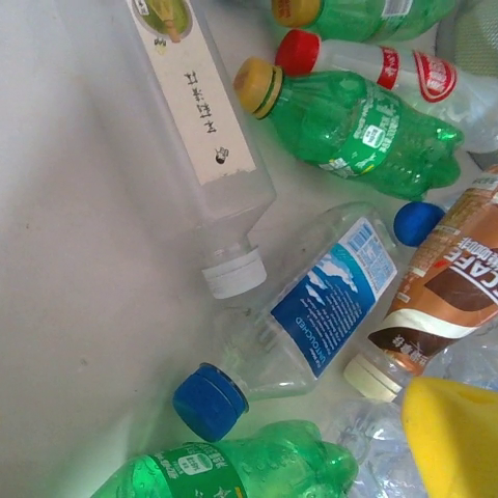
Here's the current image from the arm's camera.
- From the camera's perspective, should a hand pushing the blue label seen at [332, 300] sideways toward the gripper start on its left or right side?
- right
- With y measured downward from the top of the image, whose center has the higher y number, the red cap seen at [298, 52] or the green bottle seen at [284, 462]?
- the green bottle
